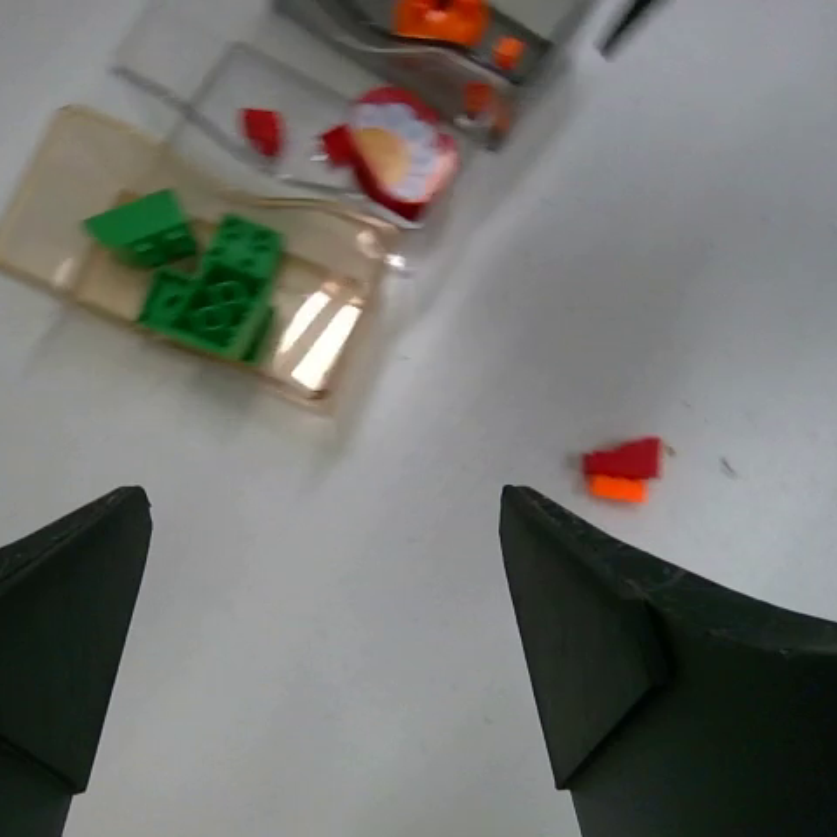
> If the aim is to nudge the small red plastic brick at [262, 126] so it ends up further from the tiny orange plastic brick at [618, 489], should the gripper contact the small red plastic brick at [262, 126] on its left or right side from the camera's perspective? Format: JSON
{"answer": "right"}
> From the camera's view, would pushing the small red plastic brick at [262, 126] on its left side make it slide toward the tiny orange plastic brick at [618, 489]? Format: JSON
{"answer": "yes"}
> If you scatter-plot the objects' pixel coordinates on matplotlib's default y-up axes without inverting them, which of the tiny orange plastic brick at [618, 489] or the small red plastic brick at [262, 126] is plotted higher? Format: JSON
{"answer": "the tiny orange plastic brick"}
